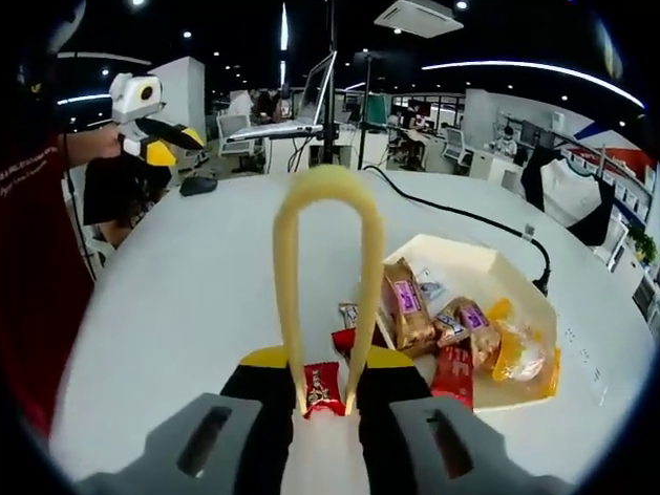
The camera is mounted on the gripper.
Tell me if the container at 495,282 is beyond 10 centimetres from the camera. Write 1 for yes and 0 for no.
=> 1
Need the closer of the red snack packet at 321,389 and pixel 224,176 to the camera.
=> red snack packet at 321,389
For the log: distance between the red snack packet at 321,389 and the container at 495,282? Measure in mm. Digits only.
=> 228
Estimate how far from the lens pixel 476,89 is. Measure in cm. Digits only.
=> 335.8
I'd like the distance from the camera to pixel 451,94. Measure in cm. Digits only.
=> 393.4
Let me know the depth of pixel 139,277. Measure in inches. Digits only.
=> 7.9
